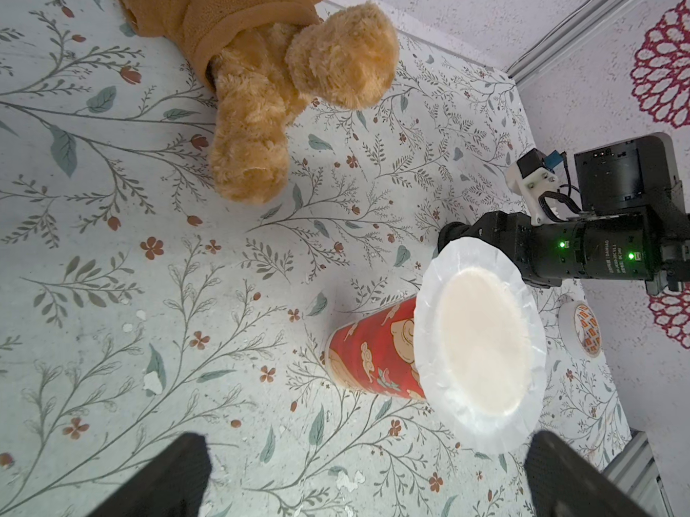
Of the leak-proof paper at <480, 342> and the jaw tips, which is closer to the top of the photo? The leak-proof paper at <480, 342>.
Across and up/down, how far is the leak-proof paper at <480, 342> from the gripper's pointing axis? Right by 64 millimetres, then down by 53 millimetres.
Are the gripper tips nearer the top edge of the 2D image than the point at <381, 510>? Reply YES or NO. YES.
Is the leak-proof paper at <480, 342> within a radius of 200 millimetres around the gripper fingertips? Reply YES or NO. YES.
